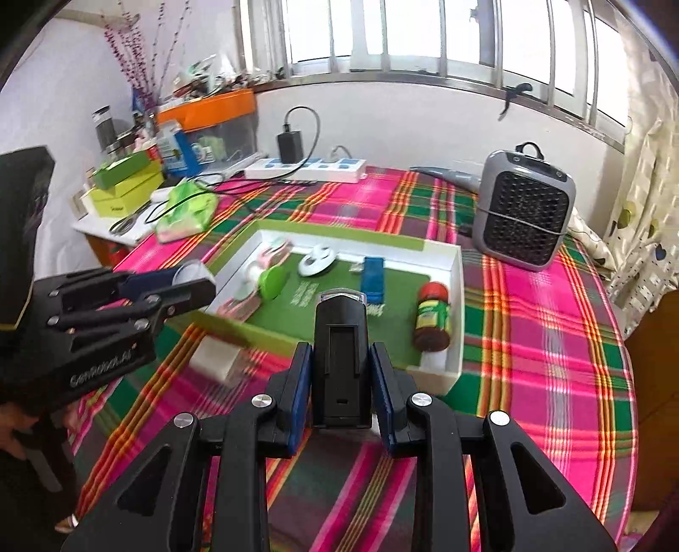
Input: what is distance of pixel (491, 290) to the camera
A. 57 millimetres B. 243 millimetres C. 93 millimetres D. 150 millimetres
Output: B
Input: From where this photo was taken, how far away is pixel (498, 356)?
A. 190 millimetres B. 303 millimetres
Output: A
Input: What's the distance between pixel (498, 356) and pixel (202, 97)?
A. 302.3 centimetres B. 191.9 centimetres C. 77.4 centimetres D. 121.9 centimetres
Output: C
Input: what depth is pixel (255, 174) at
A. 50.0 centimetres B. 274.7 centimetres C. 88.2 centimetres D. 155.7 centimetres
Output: A
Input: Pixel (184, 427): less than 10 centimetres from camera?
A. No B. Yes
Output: B
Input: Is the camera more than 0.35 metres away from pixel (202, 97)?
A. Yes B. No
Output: A
